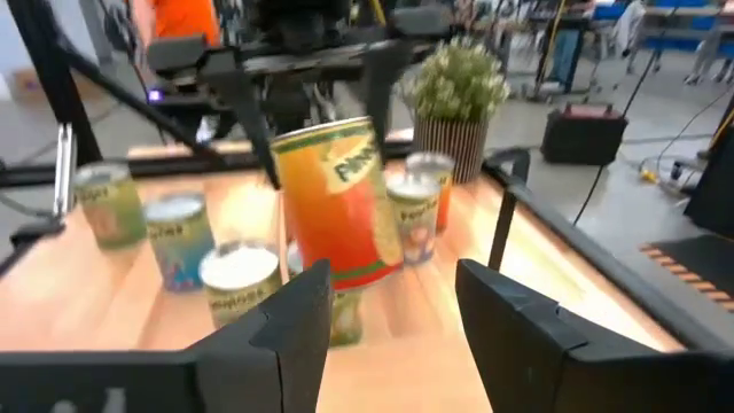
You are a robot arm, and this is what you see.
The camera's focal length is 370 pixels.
> By how much should the gripper move forward to bring its tips level with the can at x=338, y=207? Roughly is fine.
99 mm
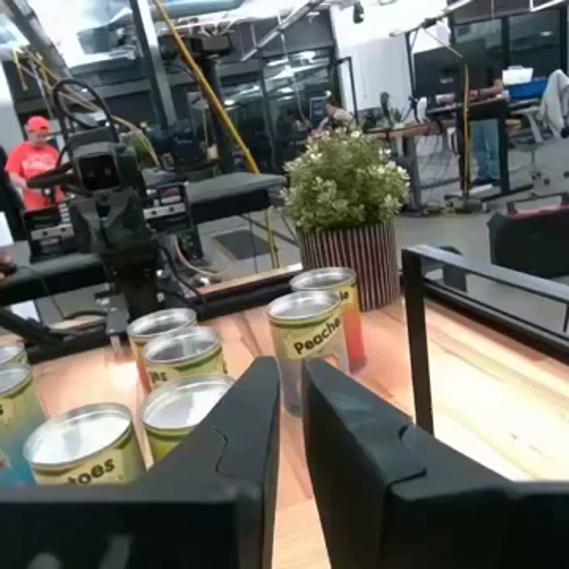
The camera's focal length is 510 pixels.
> By how much should the gripper move forward to bring its tips level with the cans at x=188, y=356? Roughly is fine.
265 mm
